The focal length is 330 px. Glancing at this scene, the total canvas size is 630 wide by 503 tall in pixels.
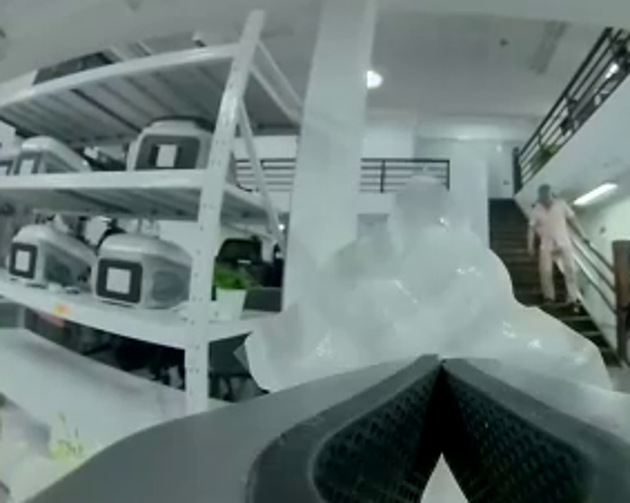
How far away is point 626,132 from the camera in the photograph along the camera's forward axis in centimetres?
242.2

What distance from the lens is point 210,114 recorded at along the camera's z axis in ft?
4.838

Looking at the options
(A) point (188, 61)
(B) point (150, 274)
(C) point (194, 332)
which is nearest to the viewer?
(C) point (194, 332)

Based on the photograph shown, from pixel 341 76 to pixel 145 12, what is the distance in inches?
64.18

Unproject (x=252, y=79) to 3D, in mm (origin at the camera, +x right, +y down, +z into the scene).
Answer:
(-250, -599, 1145)

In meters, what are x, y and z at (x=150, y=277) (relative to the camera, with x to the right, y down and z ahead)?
(-0.582, 0.098, 1.233)

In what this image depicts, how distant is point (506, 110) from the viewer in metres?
5.784

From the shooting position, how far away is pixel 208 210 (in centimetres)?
93.3

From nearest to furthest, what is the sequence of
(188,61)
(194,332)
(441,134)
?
(194,332) → (188,61) → (441,134)

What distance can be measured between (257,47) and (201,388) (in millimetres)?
1021

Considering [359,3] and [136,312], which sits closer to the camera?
[136,312]

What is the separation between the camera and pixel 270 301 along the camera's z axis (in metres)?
1.576

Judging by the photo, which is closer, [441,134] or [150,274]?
[150,274]

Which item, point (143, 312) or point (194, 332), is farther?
point (143, 312)

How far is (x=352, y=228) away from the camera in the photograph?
56.01 inches

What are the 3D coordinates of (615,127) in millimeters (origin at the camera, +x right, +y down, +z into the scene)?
(3092, -1254, 2422)

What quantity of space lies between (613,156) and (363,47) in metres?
3.884

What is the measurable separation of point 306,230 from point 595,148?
12.715 feet

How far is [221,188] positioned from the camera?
3.126 ft

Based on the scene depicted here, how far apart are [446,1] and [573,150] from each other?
10.468 feet

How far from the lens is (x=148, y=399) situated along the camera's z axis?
147.6cm

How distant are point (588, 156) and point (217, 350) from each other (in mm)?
4506

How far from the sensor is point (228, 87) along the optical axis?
968 millimetres
